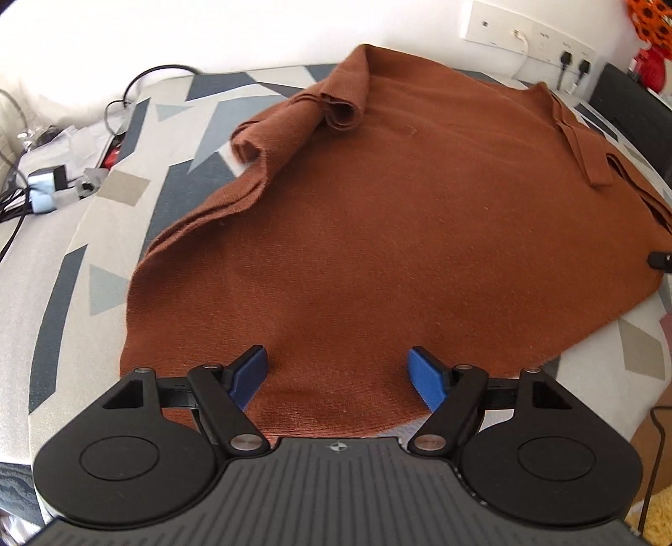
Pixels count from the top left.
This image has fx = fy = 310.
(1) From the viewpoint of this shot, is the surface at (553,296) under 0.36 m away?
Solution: yes
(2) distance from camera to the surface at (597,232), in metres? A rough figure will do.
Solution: Close to 0.23 m.
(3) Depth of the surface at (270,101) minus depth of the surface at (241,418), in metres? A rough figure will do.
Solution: 0.28 m farther.
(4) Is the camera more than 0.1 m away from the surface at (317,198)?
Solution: yes
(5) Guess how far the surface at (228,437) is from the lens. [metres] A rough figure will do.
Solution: About 0.06 m.
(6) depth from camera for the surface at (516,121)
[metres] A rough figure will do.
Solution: 0.32 m from the camera.
